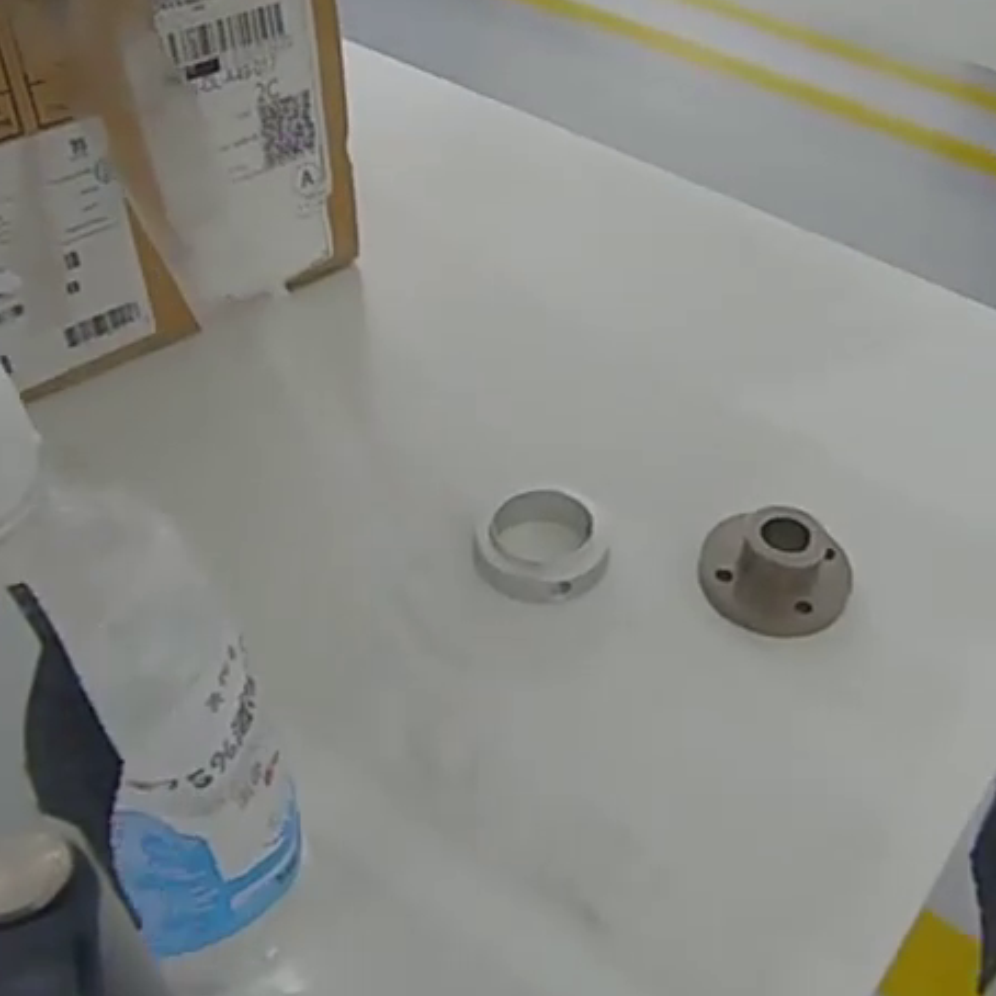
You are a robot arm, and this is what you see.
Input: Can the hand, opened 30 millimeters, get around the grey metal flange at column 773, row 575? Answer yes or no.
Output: no
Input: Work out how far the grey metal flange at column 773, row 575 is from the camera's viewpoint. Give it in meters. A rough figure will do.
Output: 0.36
